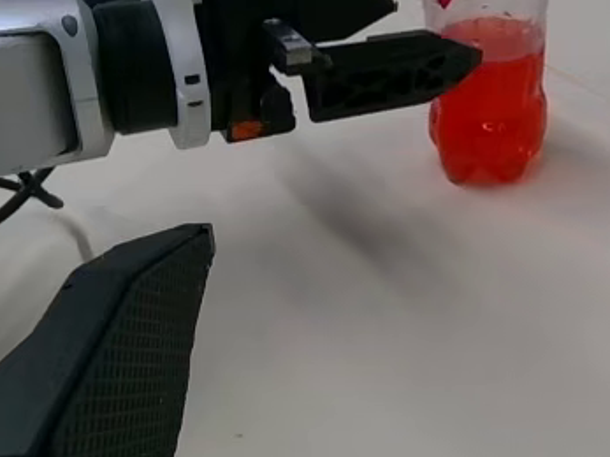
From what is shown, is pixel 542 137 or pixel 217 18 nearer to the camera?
pixel 217 18

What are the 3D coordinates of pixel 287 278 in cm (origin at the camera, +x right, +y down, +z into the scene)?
(-0.7, 2.2, 32.2)

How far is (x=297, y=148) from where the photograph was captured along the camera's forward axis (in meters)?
0.41

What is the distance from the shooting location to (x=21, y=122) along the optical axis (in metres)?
0.24

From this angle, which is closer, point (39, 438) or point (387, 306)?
point (39, 438)

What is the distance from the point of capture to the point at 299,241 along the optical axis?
1.120ft

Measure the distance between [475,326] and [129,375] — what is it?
22.5cm

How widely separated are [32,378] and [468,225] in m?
0.28

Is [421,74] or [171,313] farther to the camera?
[421,74]

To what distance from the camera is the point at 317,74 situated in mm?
245

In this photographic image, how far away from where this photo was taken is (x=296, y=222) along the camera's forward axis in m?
0.35

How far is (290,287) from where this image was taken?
316mm

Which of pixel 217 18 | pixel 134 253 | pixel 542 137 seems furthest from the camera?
pixel 542 137

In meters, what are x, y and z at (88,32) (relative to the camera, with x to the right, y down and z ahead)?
(-0.073, -0.067, 0.241)

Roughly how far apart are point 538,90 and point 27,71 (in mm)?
222

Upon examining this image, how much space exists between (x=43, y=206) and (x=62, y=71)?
0.17 m

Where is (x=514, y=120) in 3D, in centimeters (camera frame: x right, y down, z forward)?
(9.9, -5.1, 31.8)

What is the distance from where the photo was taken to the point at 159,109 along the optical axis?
25.9 cm

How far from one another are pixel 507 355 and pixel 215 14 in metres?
0.17

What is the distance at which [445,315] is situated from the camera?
288mm

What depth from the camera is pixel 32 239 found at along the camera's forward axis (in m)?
0.38

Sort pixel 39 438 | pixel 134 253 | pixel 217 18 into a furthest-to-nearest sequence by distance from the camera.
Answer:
pixel 217 18, pixel 134 253, pixel 39 438

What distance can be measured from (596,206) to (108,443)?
0.991ft
